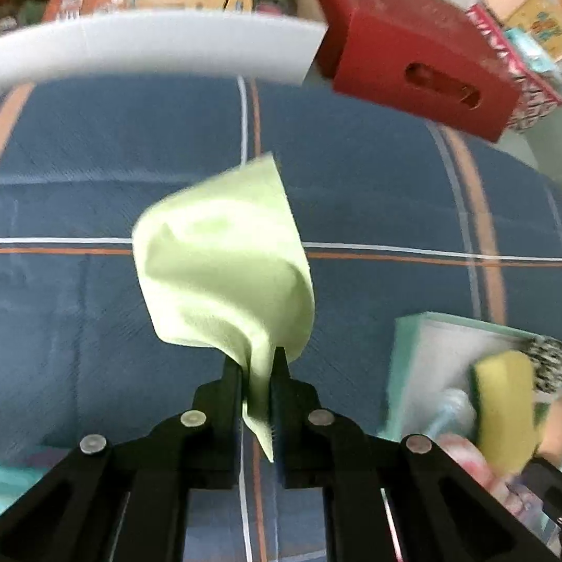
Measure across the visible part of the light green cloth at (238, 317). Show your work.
Real size ≈ 6.0 cm
Opposite edges: (167, 341), (313, 293)
Size in the image = √((313 - 167)² + (341 - 293)²) = 154 px
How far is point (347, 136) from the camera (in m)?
0.24
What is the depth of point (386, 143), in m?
0.25
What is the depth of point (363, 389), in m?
0.19
